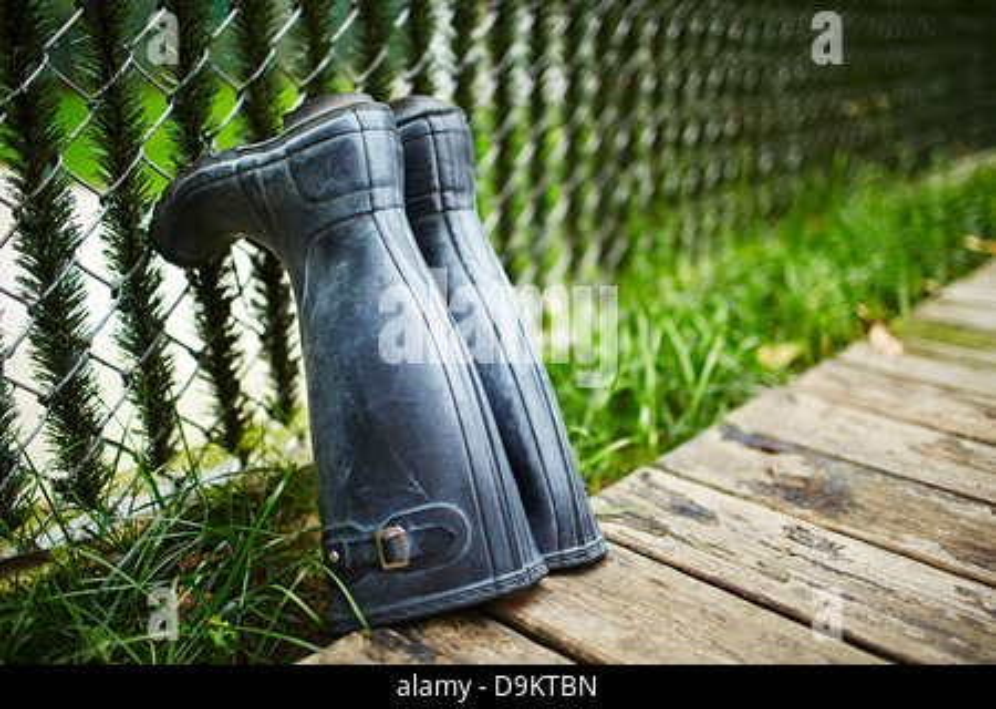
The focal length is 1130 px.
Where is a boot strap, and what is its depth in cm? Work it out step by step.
Pixel: (399, 541)
Edges: (326, 552), (465, 530)
Apparent span = sqrt((465 - 326)^2 + (552 - 530)^2) = 141 px
Real span: about 9.8 cm
Depth = focal length * real span / apparent span = 1130 * 9.8 / 141 = 78.5 cm
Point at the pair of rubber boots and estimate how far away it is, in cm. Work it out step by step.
Pixel: (399, 355)
Edges: (302, 107), (496, 594)
Apparent span = sqrt((496 - 302)^2 + (594 - 107)^2) = 524 px
Real span: about 37.4 cm
Depth = focal length * real span / apparent span = 1130 * 37.4 / 524 = 80.7 cm
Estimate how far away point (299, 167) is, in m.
0.796
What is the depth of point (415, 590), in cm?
79.2
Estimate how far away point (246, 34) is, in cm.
96.0
